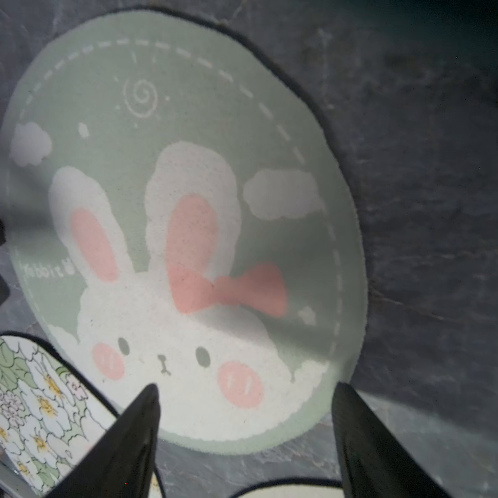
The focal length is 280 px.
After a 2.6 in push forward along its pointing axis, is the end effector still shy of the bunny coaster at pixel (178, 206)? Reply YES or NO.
NO

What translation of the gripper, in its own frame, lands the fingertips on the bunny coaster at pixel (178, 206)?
left 2.4 cm, up 5.4 cm and forward 3.5 cm

